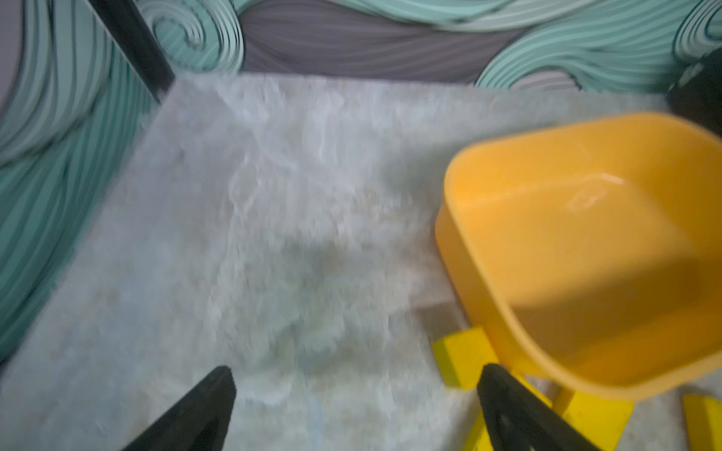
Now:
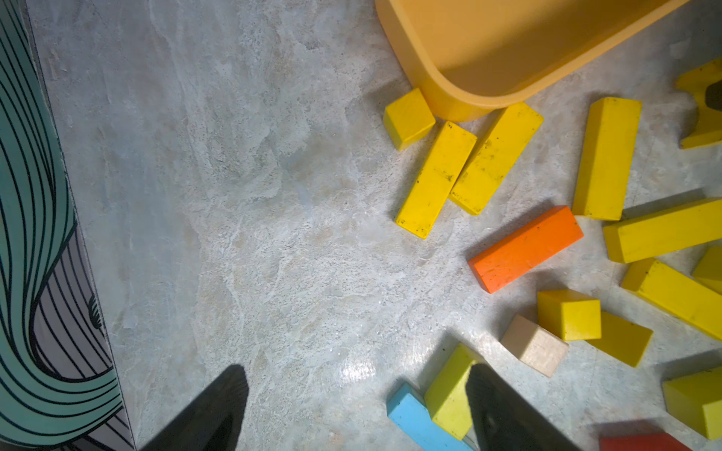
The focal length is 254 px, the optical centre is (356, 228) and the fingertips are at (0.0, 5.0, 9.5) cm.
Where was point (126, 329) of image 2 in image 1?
out of view
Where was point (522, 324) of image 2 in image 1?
out of view
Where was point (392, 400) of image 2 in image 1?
out of view
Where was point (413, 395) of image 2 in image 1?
out of view
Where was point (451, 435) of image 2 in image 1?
out of view
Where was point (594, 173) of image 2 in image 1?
out of view
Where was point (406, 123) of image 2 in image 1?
[467, 365]
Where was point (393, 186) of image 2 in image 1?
[437, 440]
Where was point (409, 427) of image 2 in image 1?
out of view
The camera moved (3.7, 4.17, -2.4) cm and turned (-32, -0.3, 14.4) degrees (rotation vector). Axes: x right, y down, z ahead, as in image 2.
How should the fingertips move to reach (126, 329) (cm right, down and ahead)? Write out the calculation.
In image 1: out of view, so can't triangulate
Estimated depth ≈ 23.4 cm
Right of the camera ≈ -21.3 cm
Down from the camera ≈ 8.8 cm
Offset = (right, down, depth) - fingertips = (-21.3, 8.8, 23.4) - (0.0, 5.0, 9.5) = (-21.3, 3.8, 13.9) cm
If I closed now, would that point be between the fingertips? no
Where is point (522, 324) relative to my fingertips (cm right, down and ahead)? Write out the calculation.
In image 1: out of view, so can't triangulate
Estimated depth ≈ 21.1 cm
Right of the camera ≈ 13.9 cm
Down from the camera ≈ 7.5 cm
Offset = (right, down, depth) - fingertips = (13.9, 7.5, 21.1) - (0.0, 5.0, 9.5) = (13.9, 2.5, 11.6) cm
If I closed now, would that point be between the fingertips? no
